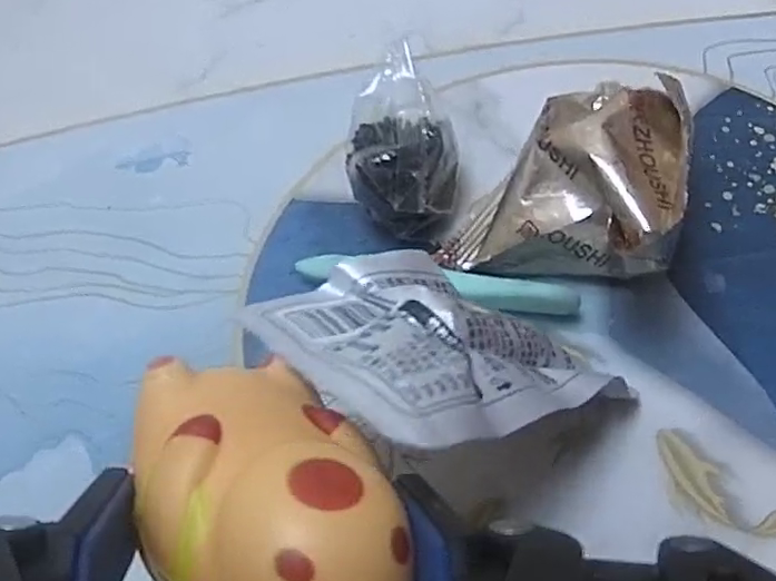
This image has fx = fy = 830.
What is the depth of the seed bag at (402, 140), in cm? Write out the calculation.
True size ≈ 3.8 cm
Opposite edges: (349, 136), (457, 146)
Size in the image = √((457 - 349)² + (146 - 136)²) = 108 px
Depth = focal length · true size / size in the image = 830 · 3.8 / 108 = 29.2 cm
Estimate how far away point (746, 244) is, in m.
0.25
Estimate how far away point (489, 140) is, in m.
0.31
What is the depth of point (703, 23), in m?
0.33
